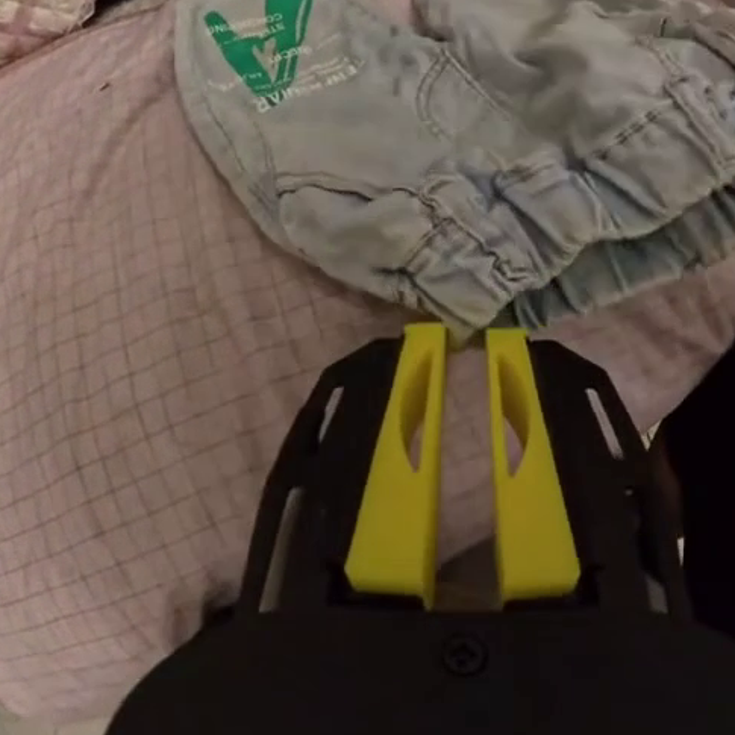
**Quick one: depth of point 255,332? Report lengths in cm.**
approximately 32.9 centimetres

**If I'm looking through this camera, how far away is point 265,68? Report lengths in cm.**
approximately 40.5 centimetres

**Is the camera more than 20 centimetres away from point 370,15?**
yep

**how far between point 370,15 and point 281,635
Report lengths in cm.**
approximately 60.8 centimetres

**How much farther from the viewer is point 346,32 than point 281,265? Report lengths in cm.**
approximately 7.9 centimetres

**Which one is less deep in the scene, point 129,365 or point 281,635?**
point 281,635

